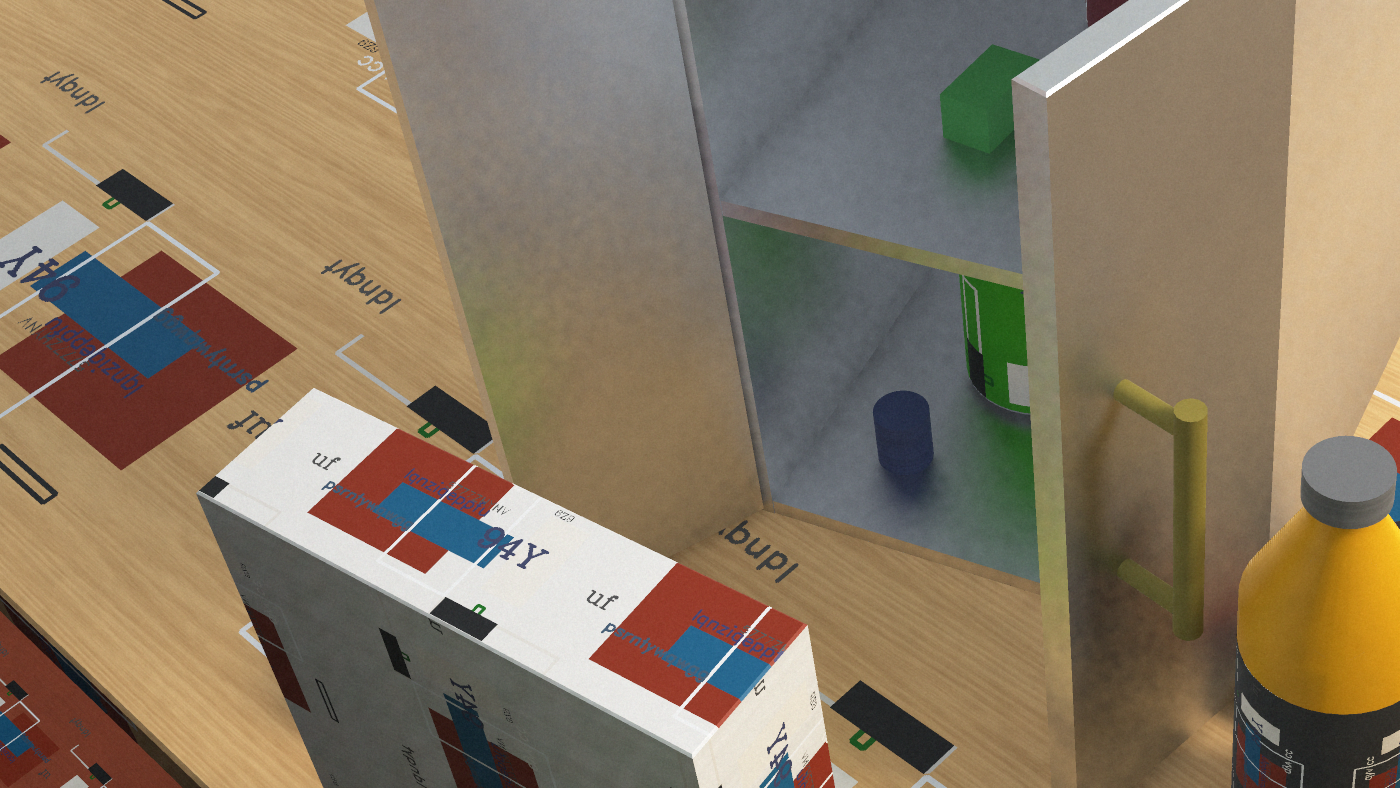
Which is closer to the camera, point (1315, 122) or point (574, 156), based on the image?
point (1315, 122)

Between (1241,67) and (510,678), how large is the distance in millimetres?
297

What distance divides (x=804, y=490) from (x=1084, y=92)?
418 mm

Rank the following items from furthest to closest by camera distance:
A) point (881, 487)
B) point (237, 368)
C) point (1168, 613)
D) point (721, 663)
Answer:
point (237, 368), point (881, 487), point (1168, 613), point (721, 663)

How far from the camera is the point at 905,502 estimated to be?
3.395ft

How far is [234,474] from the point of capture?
722 millimetres

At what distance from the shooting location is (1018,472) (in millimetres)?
1038

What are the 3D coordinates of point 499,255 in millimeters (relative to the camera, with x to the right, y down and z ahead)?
(-79, -55, 886)

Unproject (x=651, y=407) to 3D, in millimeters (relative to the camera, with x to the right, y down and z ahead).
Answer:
(-21, 6, 976)

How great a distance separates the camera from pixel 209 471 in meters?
1.128

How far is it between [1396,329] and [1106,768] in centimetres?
30.3

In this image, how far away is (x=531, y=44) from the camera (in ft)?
2.740

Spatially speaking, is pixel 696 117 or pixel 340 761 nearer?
pixel 340 761

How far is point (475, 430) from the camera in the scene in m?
1.122

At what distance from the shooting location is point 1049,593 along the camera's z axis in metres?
0.809

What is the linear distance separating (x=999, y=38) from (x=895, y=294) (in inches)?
7.01

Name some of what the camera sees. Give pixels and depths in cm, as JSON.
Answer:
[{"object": "bottle", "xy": [1323, 632], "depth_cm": 75.4}]

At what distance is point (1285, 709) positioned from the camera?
78.2cm
